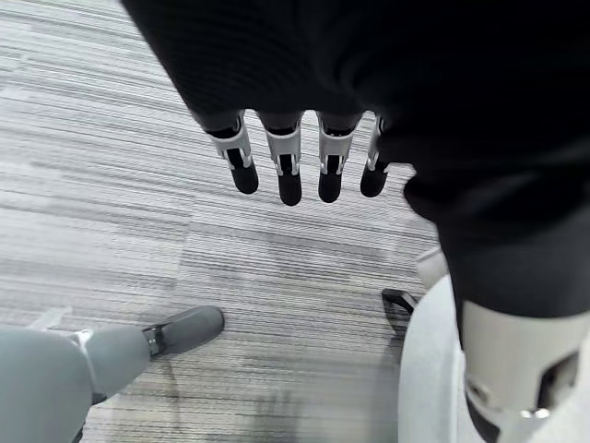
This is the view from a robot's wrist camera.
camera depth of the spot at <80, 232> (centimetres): 55.2
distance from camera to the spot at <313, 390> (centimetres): 55.9
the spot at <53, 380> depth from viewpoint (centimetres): 19.7
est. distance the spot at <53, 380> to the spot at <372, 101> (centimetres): 26.2
